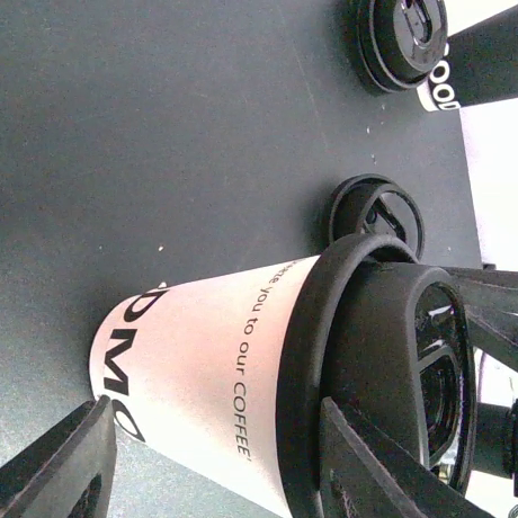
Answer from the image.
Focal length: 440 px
[request] Relative to my fingertips, how far to the side is the black lid at 403,33? Answer in a sentence.
[reply] The left-right offset of the black lid at 403,33 with respect to the end effector is 5.2 inches to the right.
[request] how far sideways is the white paper cup at 205,368 from the tool tip
Answer in a sentence.
[reply] The side-to-side move that centers the gripper on the white paper cup at 205,368 is 0.1 inches to the left.
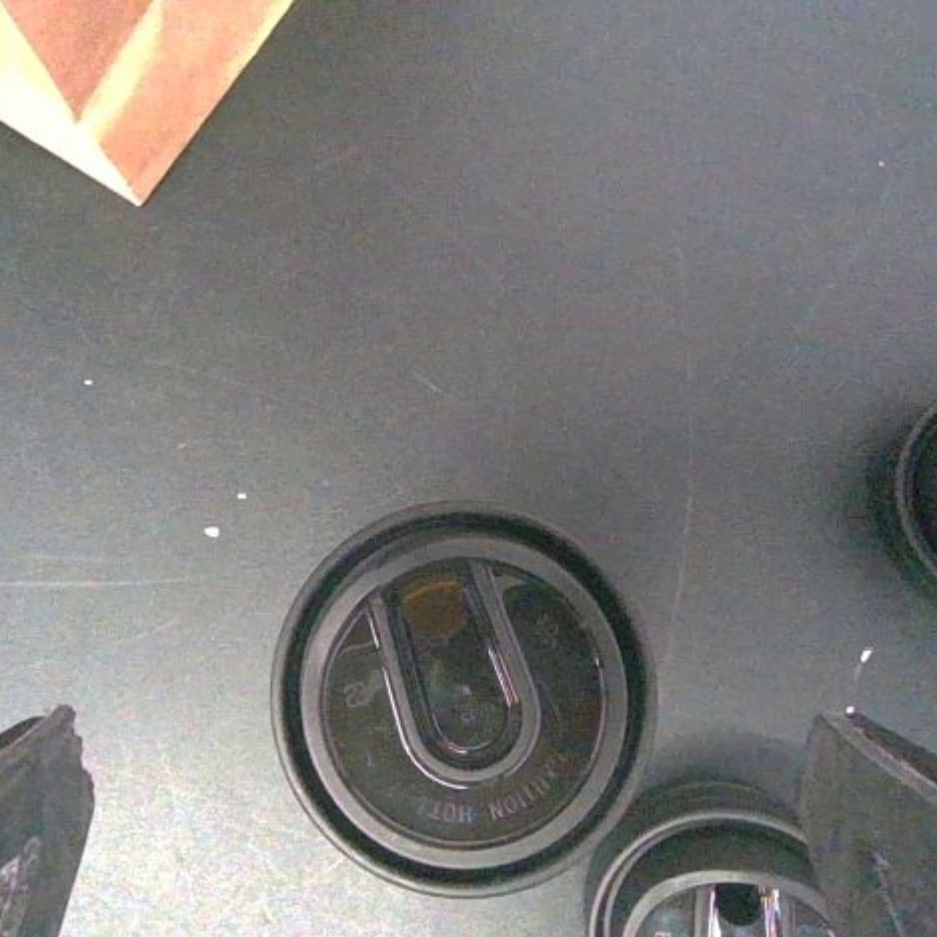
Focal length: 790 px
[request] Relative to my fingertips, how far to the side is the brown bag at 107,81? Answer in a sentence.
[reply] The left-right offset of the brown bag at 107,81 with respect to the end effector is 4.6 inches to the left.
[request] how far sideways is the round black lid at 463,679 from the tool tip
Answer in a sentence.
[reply] The side-to-side move that centers the gripper on the round black lid at 463,679 is 0.2 inches to the right.
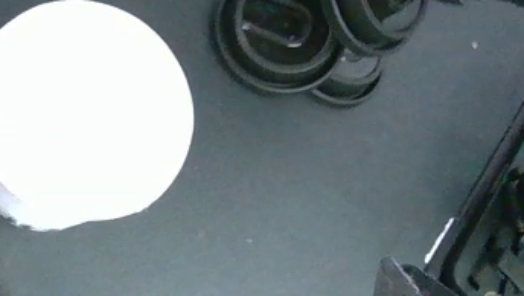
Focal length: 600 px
[request] Relative to my fingertips, how far to the side is the round black plastic lid at 273,37? Answer in a sentence.
[reply] The left-right offset of the round black plastic lid at 273,37 with respect to the end effector is 2.0 inches to the right.
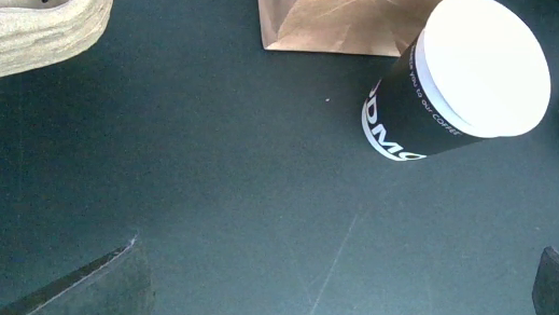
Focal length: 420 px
[request] Relative to my fingertips, how far to the side is the black paper cup at 471,81? Answer in a sentence.
[reply] The left-right offset of the black paper cup at 471,81 with respect to the end effector is 2.7 inches to the right.
